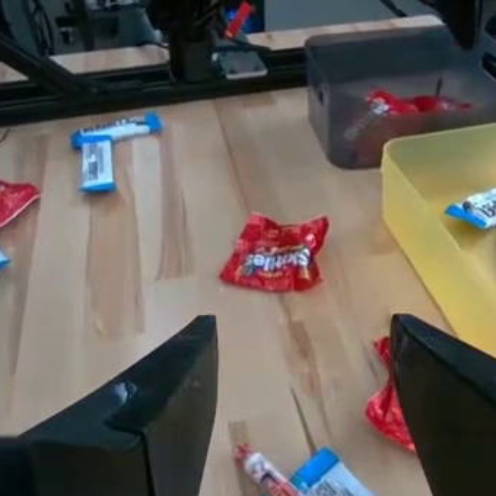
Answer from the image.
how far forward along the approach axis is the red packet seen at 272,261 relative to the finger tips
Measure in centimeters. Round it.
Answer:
about 25 cm
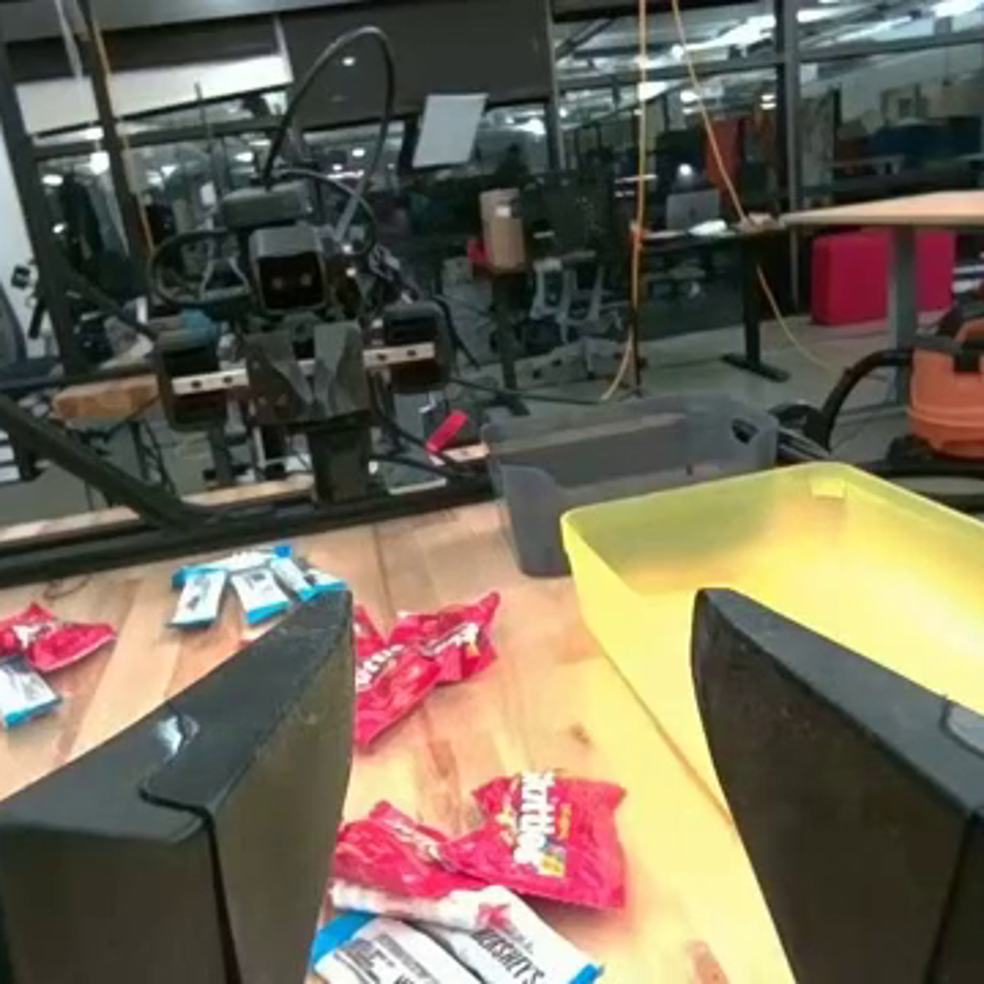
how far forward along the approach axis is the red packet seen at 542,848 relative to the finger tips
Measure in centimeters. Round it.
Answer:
about 17 cm
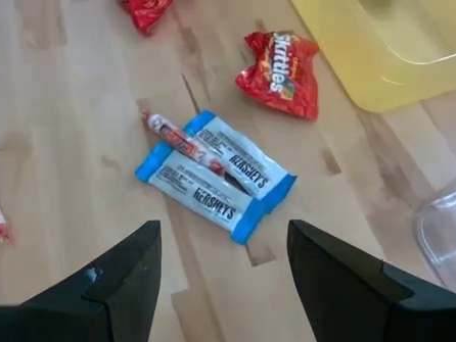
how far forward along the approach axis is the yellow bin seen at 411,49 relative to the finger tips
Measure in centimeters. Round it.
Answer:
about 21 cm
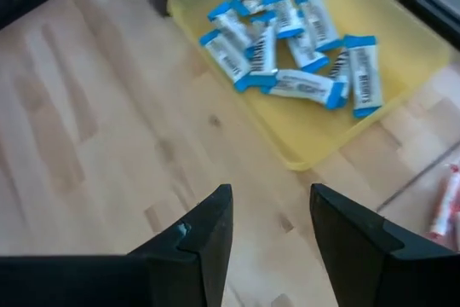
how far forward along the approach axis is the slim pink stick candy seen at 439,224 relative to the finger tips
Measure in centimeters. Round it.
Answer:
about 12 cm
